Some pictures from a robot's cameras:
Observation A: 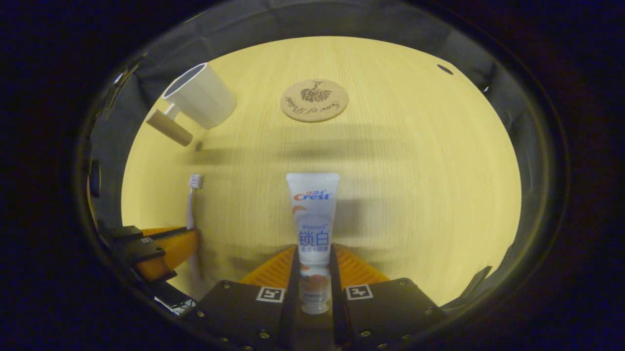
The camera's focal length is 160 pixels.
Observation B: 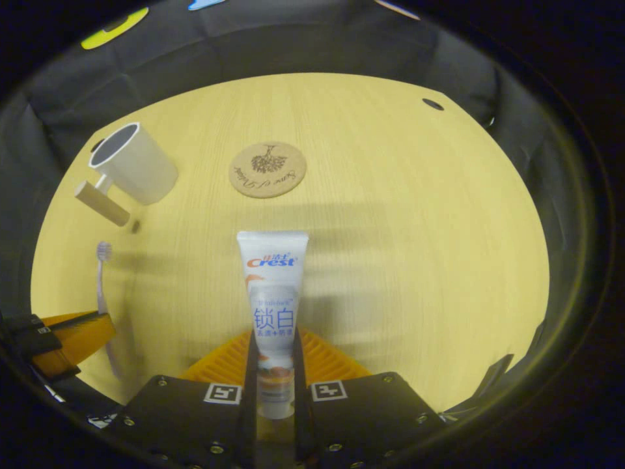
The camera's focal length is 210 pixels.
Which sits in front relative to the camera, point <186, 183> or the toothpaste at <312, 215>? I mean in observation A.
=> the toothpaste at <312, 215>
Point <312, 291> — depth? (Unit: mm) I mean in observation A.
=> 111 millimeters
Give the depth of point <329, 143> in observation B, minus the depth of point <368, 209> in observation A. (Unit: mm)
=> 97 millimeters
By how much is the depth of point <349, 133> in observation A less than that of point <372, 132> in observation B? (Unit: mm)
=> 91 millimeters
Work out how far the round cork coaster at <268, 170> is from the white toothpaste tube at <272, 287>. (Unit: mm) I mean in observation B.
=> 155 millimeters
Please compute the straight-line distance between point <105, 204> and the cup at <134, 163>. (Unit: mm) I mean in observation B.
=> 54 millimeters
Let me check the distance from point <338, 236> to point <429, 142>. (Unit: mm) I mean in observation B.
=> 232 millimeters
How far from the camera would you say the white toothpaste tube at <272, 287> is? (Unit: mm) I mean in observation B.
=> 109 millimeters
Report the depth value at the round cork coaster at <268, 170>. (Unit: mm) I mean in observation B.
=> 213 millimeters
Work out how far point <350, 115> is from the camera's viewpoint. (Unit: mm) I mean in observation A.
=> 163 millimeters
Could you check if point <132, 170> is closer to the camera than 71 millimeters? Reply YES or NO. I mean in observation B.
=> NO
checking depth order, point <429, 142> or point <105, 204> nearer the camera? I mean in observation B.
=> point <105, 204>
